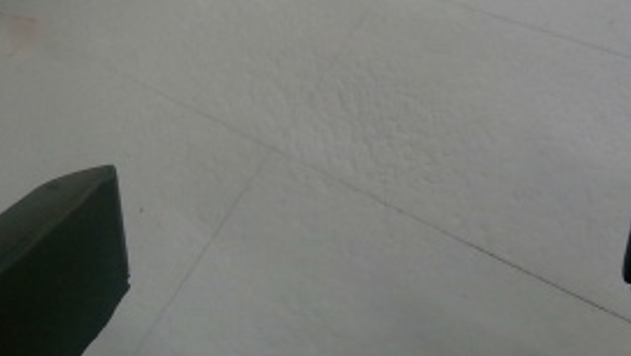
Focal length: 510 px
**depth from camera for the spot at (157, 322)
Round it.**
18 centimeters

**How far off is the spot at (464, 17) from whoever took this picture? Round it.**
21 centimeters

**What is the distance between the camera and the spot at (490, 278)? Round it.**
16 centimeters

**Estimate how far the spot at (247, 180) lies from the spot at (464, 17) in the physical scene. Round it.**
11 centimeters

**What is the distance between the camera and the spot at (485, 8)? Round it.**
21 centimeters

